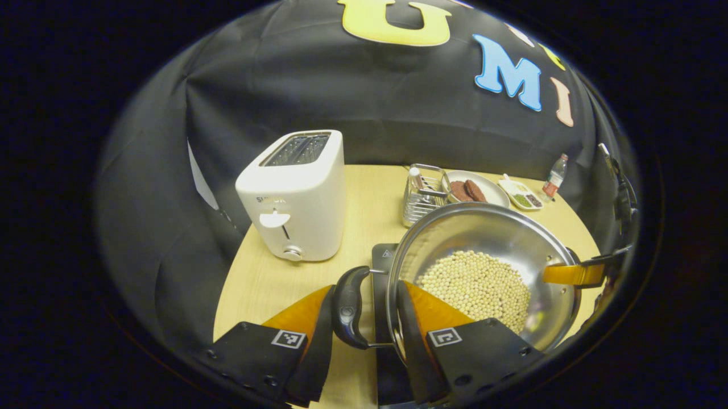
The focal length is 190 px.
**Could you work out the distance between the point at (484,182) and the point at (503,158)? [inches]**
Approximately 7.1 inches.

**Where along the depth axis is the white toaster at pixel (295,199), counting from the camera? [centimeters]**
Approximately 19.2 centimeters.

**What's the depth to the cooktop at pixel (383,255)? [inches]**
Approximately 10.0 inches.

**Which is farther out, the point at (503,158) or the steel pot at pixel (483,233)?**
The point at (503,158).

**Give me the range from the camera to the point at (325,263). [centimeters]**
Approximately 28.7 centimeters.

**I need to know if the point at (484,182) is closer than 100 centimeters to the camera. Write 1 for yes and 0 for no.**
1

